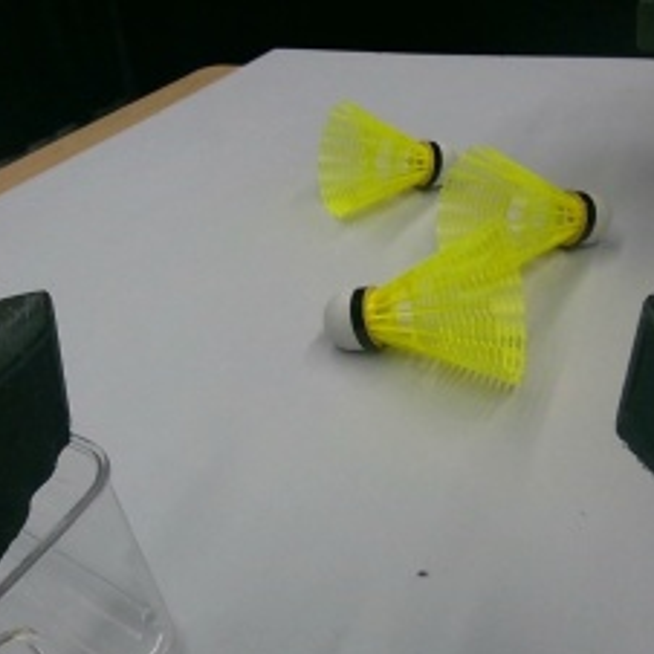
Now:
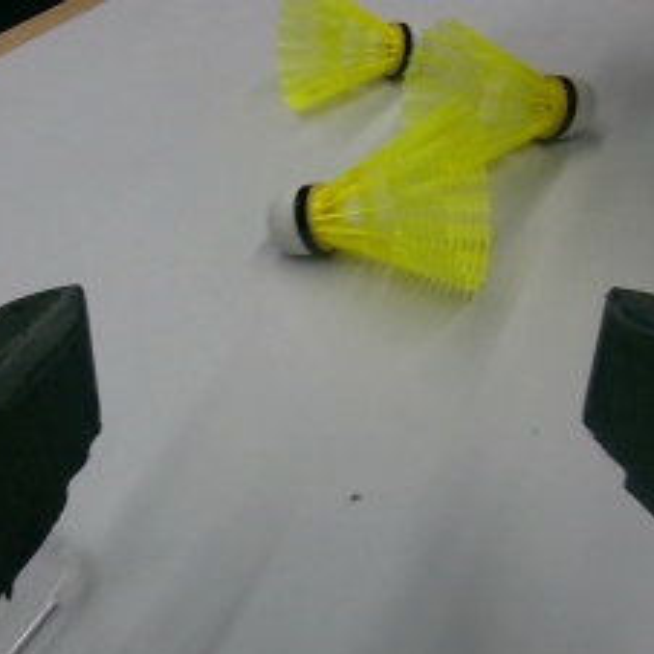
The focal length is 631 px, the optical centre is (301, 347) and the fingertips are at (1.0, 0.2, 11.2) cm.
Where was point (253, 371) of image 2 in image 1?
[316, 457]
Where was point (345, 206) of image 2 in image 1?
[398, 307]
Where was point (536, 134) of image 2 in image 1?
[560, 242]
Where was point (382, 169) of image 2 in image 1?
[430, 274]
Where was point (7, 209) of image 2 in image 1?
[73, 306]
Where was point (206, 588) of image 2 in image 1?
out of view
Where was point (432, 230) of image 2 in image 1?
[477, 329]
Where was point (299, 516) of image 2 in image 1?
[371, 590]
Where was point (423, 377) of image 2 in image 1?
[475, 463]
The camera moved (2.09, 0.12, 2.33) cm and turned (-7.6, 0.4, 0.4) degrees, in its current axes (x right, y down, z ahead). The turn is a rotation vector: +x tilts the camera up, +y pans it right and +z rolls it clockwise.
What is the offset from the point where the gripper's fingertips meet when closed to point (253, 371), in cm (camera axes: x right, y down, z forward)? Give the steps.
Match in image 1: (316, 457)
Lens distortion: small
With the camera's turn undone = (316, 457) rotated by (7.6, -0.4, -0.4) degrees = (312, 372)
Shift in x = 312 − 253 = 59 px
Pixels from centre = 312 − 301 = 11 px
Depth = (focal length × move right − pixels from centre × move ahead) / shift = (631 × 2.09 − 11 × 2.33) / 59 = (1318.79 − 25.63) / 59 = 1293.16 / 59 = 21.9 cm
Right of the camera = (x − centre x) × depth / focal length = (253 − 301) × 21.9 / 631 = -1.7 cm
Down from the camera = (y − centre y) × depth / focal length = (371 − 347) × 21.9 / 631 = 0.8 cm
Offset = (right, down, depth) − fingertips = (-1.7, 0.8, 21.9) − (1.0, 0.2, 11.2) = (-2.7, 0.6, 10.7) cm
Between the fingers? no
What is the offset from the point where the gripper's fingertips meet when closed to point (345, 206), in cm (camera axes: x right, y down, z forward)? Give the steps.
Match in image 1: (398, 307)
Lens distortion: small
With the camera's turn undone = (398, 307) rotated by (7.6, -0.4, -0.4) degrees = (395, 221)
Shift in x = 395 − 345 = 50 px
Pixels from centre = 395 − 301 = 94 px
Depth = (focal length × move right − pixels from centre × move ahead) / shift = (631 × 2.09 − 94 × 2.33) / 50 = (1318.79 − 219.02) / 50 = 1099.77 / 50 = 22.0 cm
Right of the camera = (x − centre x) × depth / focal length = (345 − 301) × 22.0 / 631 = 1.5 cm
Down from the camera = (y − centre y) × depth / focal length = (206 − 347) × 22.0 / 631 = -4.9 cm
Offset = (right, down, depth) − fingertips = (1.5, -4.9, 22.0) − (1.0, 0.2, 11.2) = (0.5, -5.1, 10.8) cm
Between the fingers? no
